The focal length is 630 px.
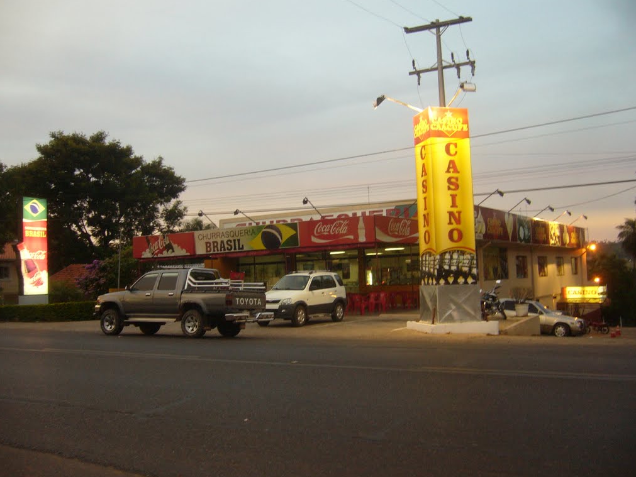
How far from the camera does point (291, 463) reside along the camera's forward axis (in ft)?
18.8

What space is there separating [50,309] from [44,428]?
77.9 ft

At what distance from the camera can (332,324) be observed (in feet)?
75.1

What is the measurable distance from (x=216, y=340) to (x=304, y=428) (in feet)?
34.8

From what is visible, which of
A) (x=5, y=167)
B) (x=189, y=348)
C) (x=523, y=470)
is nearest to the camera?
(x=523, y=470)

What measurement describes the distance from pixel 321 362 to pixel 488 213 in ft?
80.5

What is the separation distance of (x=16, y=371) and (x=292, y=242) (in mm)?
21230

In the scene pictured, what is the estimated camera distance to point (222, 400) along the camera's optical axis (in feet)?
27.5

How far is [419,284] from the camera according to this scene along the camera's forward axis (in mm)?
31733

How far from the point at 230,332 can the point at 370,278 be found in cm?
1505

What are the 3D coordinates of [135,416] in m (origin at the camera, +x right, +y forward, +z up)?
(-2.22, 7.69, -2.17)

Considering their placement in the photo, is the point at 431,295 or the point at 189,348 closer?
the point at 189,348

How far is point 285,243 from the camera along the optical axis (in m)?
32.2

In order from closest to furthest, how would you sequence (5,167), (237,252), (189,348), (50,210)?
1. (189,348)
2. (237,252)
3. (5,167)
4. (50,210)

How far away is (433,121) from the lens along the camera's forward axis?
1888 centimetres

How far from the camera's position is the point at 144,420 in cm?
747

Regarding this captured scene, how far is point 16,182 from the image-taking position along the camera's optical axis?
4541 cm

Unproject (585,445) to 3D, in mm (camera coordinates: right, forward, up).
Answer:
(2483, 5878, -1928)

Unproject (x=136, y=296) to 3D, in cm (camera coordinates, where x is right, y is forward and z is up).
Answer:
(-534, 1861, -172)

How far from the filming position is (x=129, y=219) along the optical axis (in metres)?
55.3

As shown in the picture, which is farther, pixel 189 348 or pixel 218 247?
pixel 218 247

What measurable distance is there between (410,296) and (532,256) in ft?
57.5

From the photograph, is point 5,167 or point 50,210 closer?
point 5,167
